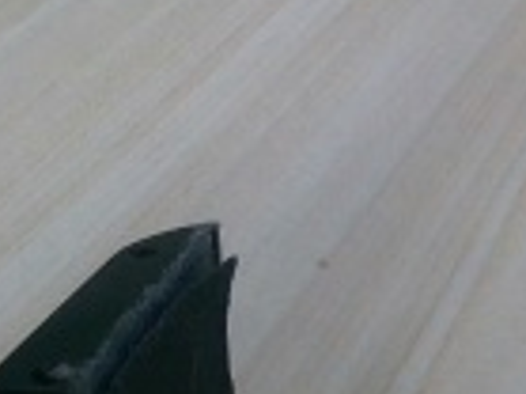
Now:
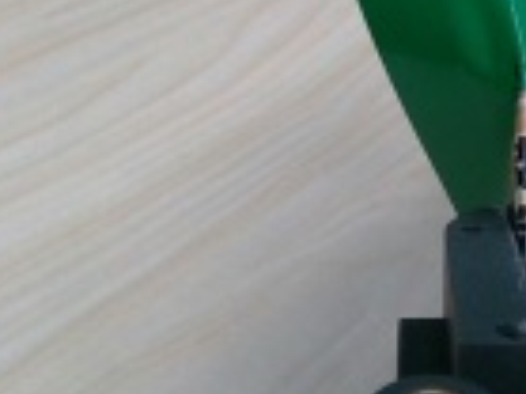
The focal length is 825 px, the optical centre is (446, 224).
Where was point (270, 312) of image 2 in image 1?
out of view
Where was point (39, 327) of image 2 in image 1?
out of view
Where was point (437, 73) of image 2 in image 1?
out of view
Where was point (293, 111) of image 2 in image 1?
out of view
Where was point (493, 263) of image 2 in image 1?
on the gripper
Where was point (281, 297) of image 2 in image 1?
out of view
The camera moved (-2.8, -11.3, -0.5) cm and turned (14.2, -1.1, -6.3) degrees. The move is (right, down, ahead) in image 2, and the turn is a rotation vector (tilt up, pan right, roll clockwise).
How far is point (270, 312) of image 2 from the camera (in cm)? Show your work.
Match in image 1: out of view, so can't triangulate
Depth by eye ≈ 25.4 cm
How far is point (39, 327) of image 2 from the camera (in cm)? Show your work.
Match in image 1: out of view, so can't triangulate
Depth by eye ≈ 23.6 cm
